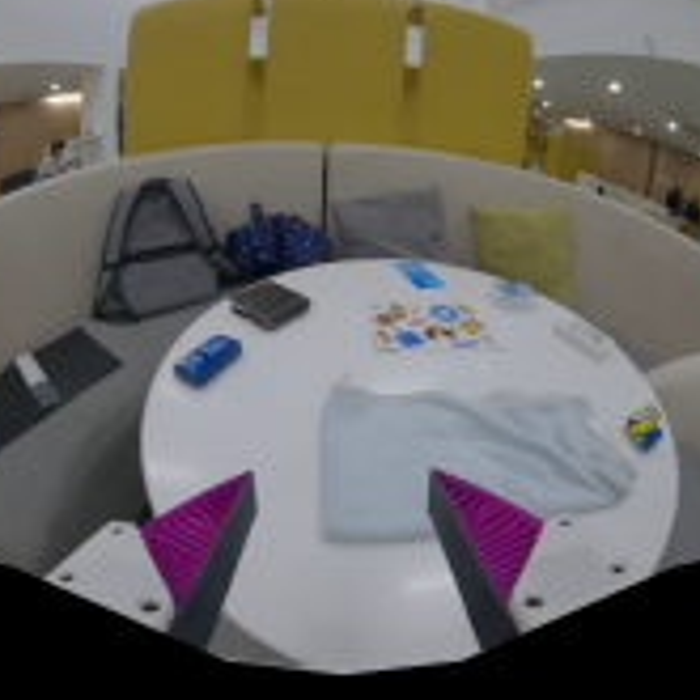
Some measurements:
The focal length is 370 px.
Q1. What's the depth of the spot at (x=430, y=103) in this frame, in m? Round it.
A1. It's about 1.28 metres away.

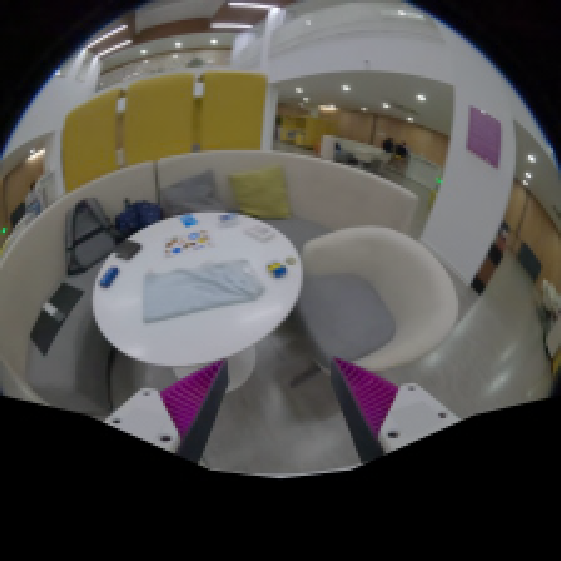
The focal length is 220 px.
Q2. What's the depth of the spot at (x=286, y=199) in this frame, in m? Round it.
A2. It's about 1.63 metres away.

